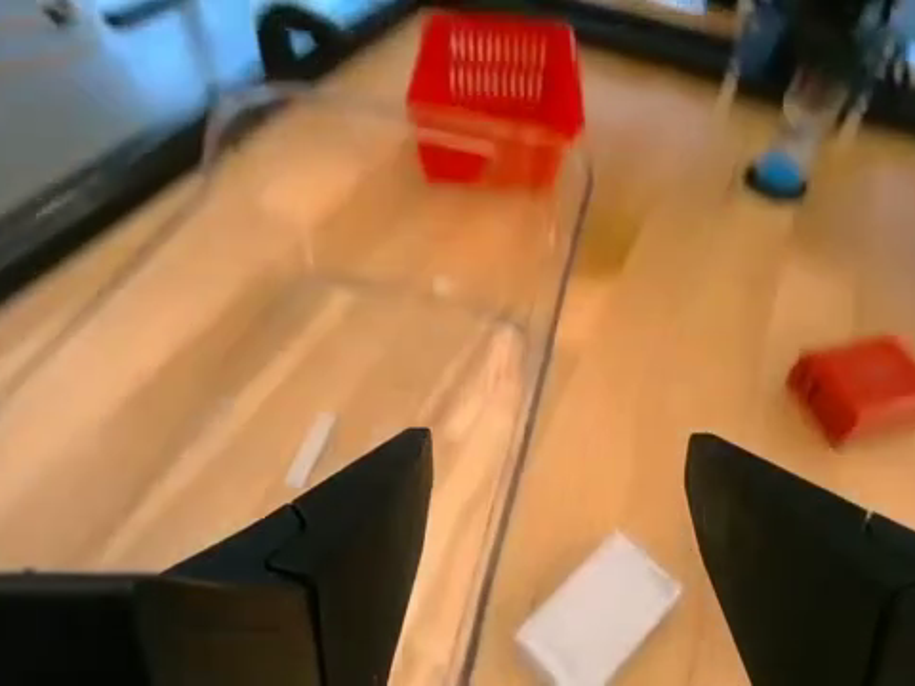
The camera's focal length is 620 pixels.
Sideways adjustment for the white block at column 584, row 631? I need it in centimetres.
Right by 2.1 centimeters
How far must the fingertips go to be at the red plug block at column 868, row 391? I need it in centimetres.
25.4 centimeters
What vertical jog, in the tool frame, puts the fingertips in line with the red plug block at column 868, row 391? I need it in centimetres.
Down by 6.6 centimeters
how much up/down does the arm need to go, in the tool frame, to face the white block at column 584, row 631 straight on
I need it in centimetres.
Down by 12.1 centimeters
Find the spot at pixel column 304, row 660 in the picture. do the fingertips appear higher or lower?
Higher
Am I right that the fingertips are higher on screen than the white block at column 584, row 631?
Yes
